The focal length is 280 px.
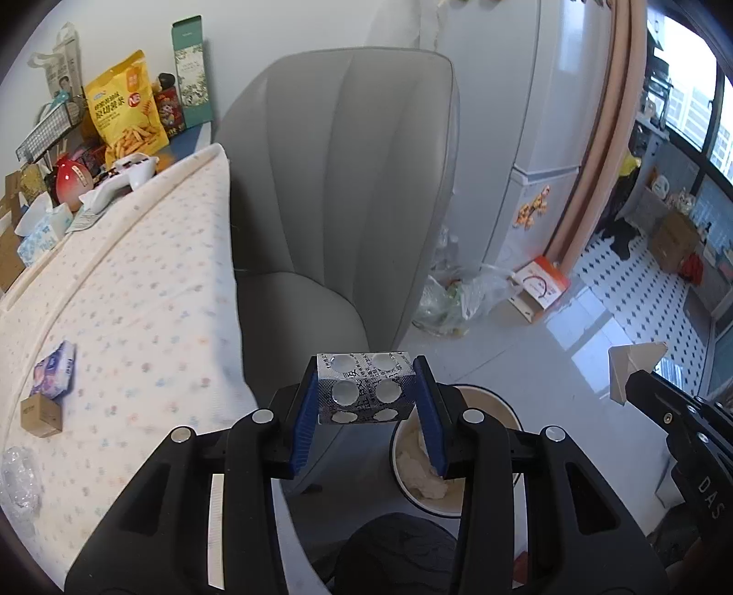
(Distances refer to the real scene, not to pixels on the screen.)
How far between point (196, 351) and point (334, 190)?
35.0 cm

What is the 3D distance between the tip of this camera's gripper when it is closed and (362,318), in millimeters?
377

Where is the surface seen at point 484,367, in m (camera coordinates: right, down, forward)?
(0.413, 0.261, 0.902)

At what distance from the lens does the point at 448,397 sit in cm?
9.0

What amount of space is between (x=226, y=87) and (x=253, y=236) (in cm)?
52.7

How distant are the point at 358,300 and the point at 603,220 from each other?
5.533ft

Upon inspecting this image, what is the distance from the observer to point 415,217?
303mm

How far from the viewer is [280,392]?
0.093 metres

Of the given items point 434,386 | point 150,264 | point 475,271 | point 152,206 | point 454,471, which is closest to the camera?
point 454,471

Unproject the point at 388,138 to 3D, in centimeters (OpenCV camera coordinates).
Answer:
(2.9, -20.2, 32.9)

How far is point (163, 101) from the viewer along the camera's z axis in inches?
17.62

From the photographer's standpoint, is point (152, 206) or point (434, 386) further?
point (152, 206)

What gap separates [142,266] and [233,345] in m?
0.149

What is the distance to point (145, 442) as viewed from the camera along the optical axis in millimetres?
118

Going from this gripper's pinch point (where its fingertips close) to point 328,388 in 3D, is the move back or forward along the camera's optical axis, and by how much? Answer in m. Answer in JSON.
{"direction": "back", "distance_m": 0.022}

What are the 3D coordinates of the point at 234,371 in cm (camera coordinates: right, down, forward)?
(-8.9, 5.3, 17.0)

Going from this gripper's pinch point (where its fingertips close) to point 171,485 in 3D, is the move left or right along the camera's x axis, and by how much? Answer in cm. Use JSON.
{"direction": "left", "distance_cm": 4.9}

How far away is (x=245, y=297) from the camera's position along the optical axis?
55.9 centimetres

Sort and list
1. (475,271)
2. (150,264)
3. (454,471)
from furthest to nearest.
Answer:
(475,271), (150,264), (454,471)

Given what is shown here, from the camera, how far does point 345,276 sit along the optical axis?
52.3cm

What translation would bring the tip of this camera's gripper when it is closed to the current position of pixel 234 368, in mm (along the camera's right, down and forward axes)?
(-89, 16, 41)

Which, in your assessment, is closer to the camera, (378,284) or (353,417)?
(353,417)

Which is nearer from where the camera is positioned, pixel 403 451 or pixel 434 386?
pixel 434 386

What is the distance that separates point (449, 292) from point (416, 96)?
0.710m

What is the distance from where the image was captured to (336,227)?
1.550 ft

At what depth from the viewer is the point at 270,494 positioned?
53mm

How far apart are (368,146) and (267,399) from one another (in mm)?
424
